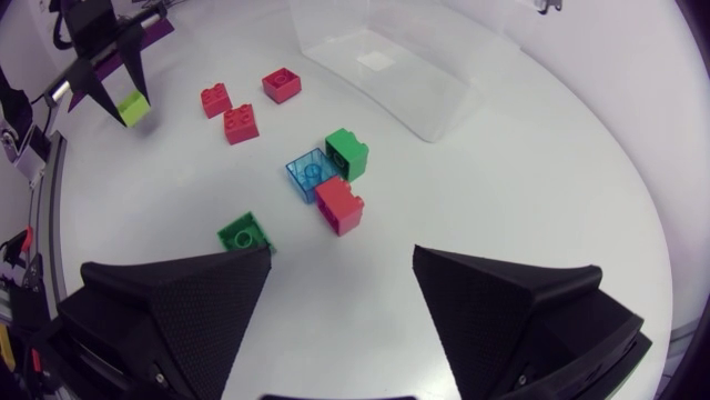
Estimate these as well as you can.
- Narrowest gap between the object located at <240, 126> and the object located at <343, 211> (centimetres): 9.8
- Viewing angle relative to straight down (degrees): 27
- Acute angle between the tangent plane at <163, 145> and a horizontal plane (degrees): 0
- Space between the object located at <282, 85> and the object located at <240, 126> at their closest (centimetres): 2.7
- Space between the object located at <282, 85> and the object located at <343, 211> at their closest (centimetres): 12.5
